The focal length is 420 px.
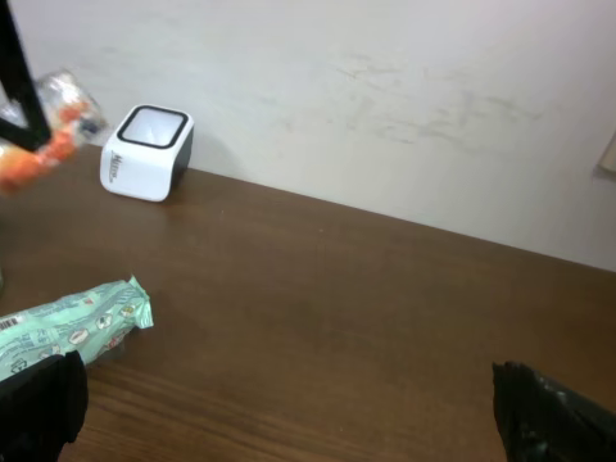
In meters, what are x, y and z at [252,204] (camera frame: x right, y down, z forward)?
(-0.078, -0.036, 0.573)

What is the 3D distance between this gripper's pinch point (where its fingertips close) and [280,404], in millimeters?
224

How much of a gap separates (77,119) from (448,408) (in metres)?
0.33

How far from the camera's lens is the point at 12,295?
32.8 cm

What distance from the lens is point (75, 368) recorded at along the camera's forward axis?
0.09 metres

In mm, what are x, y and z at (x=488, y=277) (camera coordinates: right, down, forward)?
(226, 59, 539)

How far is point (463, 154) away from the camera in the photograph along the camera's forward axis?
59.1cm

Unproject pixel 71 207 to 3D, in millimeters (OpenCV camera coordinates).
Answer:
(-276, -28, 467)

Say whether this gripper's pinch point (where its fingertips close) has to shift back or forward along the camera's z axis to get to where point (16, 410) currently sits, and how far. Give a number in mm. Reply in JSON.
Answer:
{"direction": "back", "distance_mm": 23}

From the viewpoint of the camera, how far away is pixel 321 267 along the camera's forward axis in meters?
0.47

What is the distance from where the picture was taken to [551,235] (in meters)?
0.63

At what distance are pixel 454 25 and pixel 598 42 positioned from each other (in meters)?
0.17

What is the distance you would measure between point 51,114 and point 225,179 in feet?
1.35

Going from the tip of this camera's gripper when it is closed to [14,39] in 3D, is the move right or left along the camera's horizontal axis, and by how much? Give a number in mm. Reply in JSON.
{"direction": "left", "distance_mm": 133}

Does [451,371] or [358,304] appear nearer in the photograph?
[451,371]

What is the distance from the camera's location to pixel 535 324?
471mm

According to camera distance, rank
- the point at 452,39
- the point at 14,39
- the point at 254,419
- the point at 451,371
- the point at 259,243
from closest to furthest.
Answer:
the point at 14,39, the point at 254,419, the point at 451,371, the point at 259,243, the point at 452,39

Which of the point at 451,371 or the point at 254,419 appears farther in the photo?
the point at 451,371

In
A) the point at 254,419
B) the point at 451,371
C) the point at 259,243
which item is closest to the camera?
the point at 254,419

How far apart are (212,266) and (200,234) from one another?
6.4 cm

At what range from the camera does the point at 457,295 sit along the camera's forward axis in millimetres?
485

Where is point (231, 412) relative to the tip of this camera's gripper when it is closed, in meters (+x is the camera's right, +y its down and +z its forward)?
(-0.046, 0.090, 0.188)

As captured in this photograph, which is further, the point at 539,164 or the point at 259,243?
the point at 539,164

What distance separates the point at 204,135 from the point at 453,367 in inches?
17.99

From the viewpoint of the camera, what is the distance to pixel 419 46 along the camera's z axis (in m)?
0.54

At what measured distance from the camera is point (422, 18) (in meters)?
0.52

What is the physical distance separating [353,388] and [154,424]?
0.15 meters
